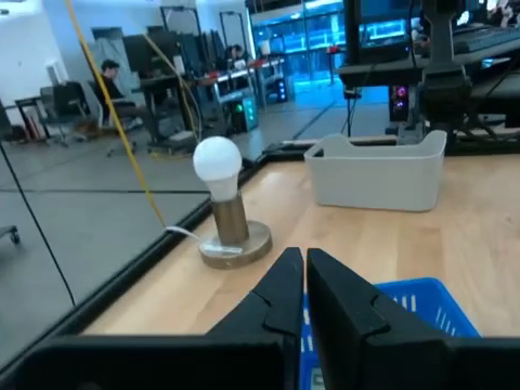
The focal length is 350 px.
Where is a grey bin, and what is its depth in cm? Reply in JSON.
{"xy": [364, 177], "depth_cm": 49.9}
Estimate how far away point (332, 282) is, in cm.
8.1
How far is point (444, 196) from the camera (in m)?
0.522
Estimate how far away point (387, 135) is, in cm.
81.6
